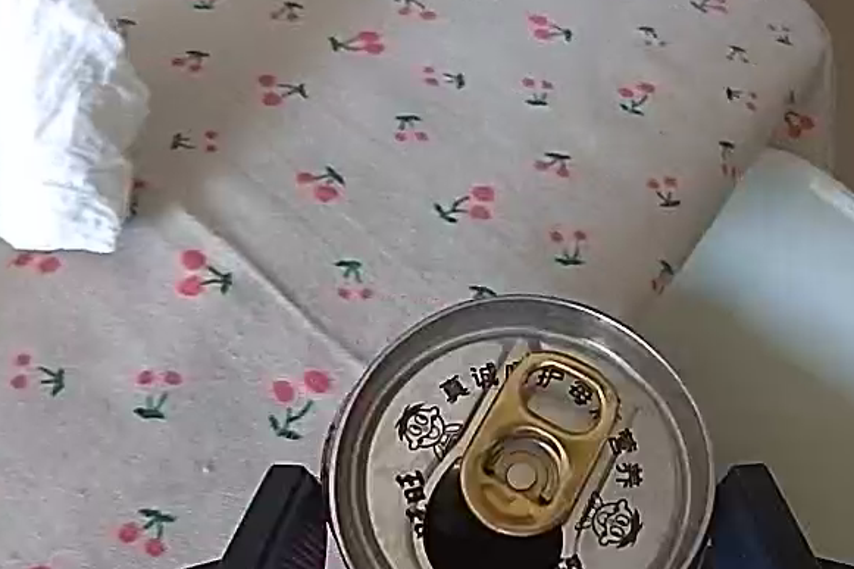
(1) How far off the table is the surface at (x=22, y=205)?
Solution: 22 millimeters.
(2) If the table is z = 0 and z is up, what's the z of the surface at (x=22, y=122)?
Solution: 40 millimeters.
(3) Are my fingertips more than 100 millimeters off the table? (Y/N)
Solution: N.
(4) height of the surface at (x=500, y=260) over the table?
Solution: 0 millimeters.
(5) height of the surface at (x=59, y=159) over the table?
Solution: 34 millimeters.
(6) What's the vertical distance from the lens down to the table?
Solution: 183 millimeters.
